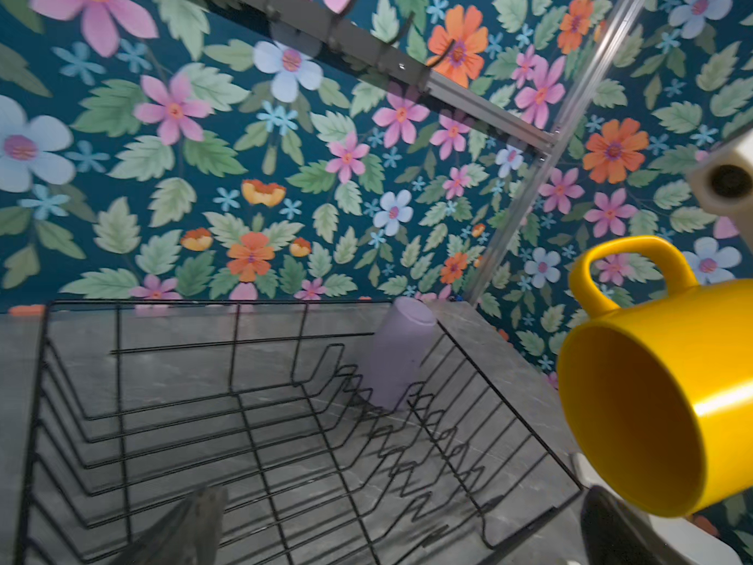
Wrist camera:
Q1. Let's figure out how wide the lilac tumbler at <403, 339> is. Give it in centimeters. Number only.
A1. 7.2

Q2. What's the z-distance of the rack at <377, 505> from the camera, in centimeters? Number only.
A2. 41.3

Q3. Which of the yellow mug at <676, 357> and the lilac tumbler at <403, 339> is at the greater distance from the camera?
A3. lilac tumbler

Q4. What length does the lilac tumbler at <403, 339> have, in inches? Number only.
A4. 5.8

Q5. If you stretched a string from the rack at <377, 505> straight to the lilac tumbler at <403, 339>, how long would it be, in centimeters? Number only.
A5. 17.9

